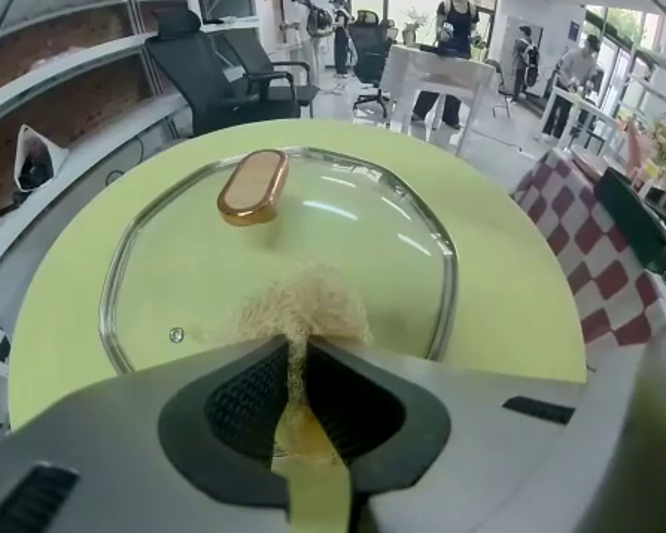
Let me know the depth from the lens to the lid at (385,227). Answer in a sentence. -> In camera coordinates, the lid at (385,227) has a depth of 0.212 metres.
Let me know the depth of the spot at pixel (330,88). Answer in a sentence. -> In camera coordinates, the spot at pixel (330,88) has a depth of 3.021 metres.
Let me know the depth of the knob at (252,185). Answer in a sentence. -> In camera coordinates, the knob at (252,185) has a depth of 0.129 metres.
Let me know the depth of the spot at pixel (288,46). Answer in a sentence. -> In camera coordinates, the spot at pixel (288,46) has a depth of 2.352 metres.
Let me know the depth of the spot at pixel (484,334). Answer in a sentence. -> In camera coordinates, the spot at pixel (484,334) has a depth of 0.159 metres.
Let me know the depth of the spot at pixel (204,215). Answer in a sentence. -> In camera coordinates, the spot at pixel (204,215) has a depth of 0.211 metres.
